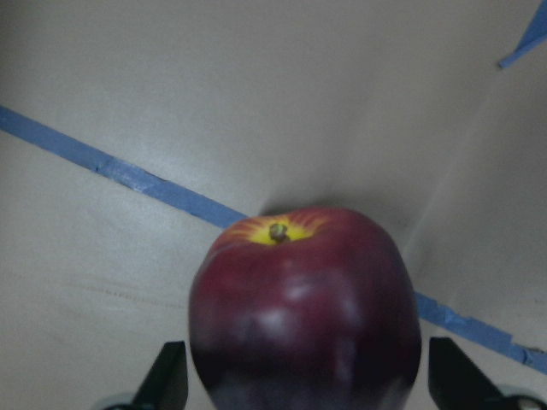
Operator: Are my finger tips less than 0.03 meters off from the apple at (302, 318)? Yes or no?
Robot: no
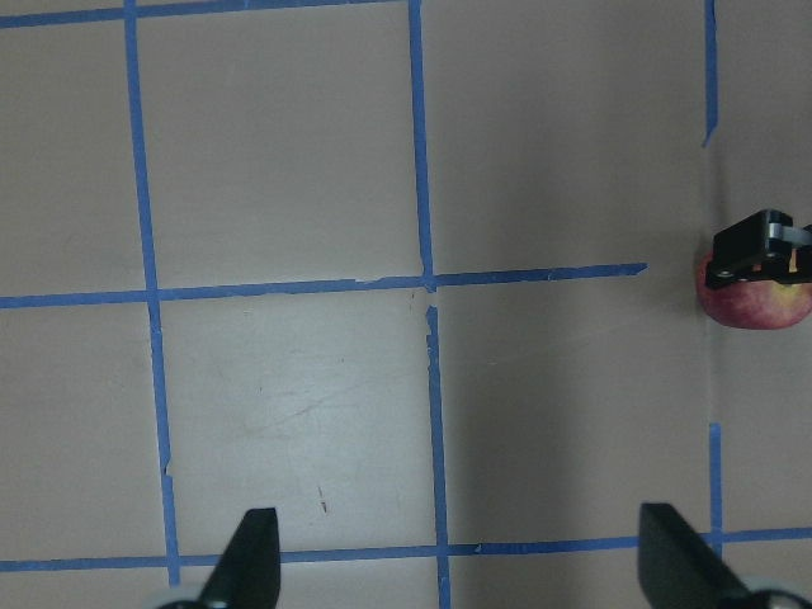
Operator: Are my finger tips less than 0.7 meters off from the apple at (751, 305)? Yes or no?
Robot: yes
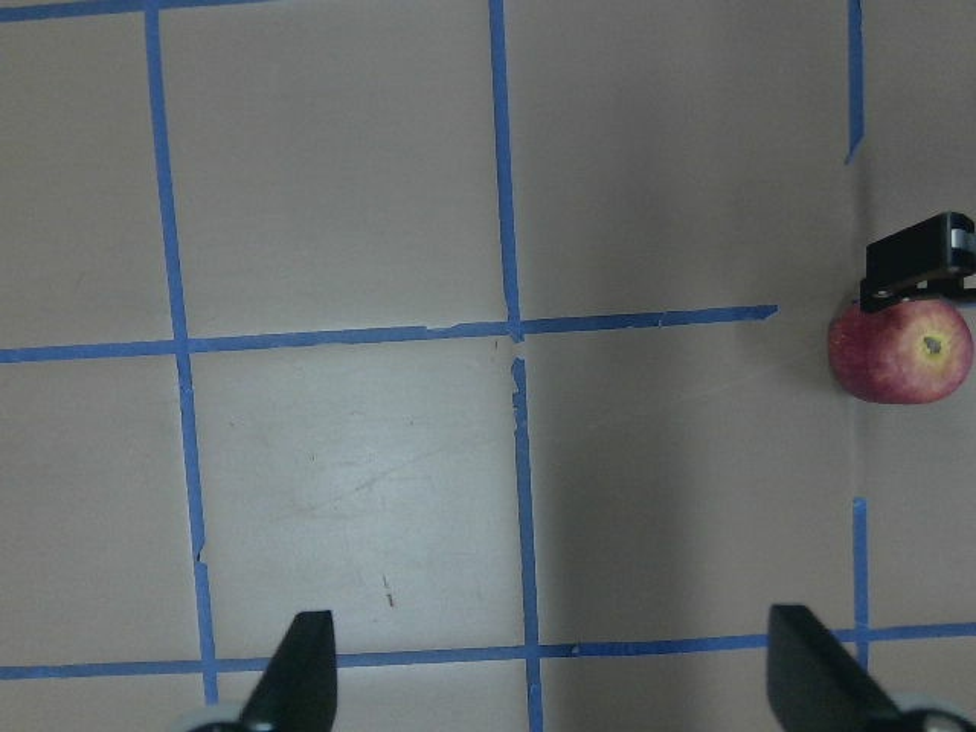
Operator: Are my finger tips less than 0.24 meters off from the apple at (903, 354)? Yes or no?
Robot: no
